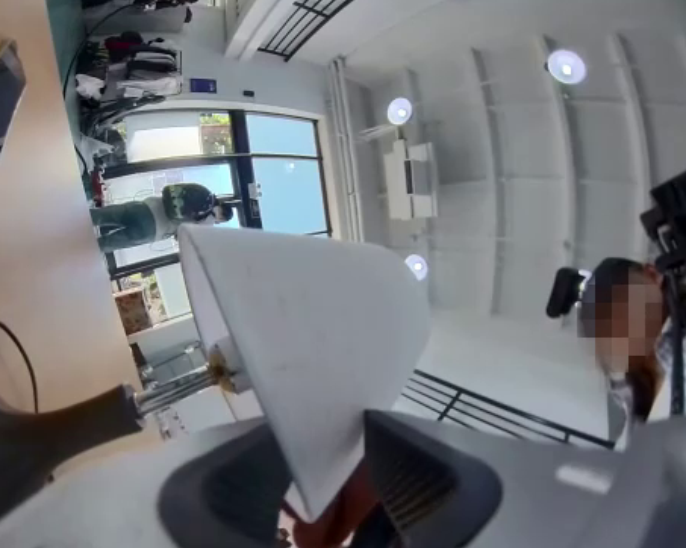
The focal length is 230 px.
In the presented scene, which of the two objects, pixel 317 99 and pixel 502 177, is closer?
pixel 502 177

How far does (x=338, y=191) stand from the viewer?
14.404ft

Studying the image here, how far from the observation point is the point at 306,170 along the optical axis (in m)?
4.283

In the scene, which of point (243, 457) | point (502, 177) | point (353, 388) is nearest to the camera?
point (243, 457)

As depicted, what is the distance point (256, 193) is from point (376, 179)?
7.778 feet

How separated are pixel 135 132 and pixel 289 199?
8.975 feet

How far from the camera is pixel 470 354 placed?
3.287 metres

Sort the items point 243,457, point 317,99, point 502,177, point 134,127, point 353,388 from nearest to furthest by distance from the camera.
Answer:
point 243,457 → point 353,388 → point 134,127 → point 502,177 → point 317,99

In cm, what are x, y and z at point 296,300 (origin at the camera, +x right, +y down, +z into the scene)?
(-2.0, 1.1, 9.5)

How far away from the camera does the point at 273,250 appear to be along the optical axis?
10.2 centimetres

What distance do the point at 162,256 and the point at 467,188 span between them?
4.861 metres

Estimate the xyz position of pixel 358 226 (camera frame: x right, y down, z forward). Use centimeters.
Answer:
(29.8, -92.8, 442.3)

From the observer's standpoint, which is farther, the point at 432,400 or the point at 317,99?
the point at 317,99

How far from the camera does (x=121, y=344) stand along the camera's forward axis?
39.7cm

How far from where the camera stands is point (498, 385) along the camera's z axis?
2.593 m

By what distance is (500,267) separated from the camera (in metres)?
3.326

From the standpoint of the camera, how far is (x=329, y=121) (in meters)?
4.159

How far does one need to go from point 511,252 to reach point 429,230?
1.430 metres

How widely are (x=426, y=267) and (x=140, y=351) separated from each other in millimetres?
4808

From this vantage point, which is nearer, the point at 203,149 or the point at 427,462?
the point at 427,462

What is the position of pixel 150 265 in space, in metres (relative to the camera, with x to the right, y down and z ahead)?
(-2.752, -0.197, 2.636)

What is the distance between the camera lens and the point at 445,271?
3992 mm

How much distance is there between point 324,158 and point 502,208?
328.8 cm
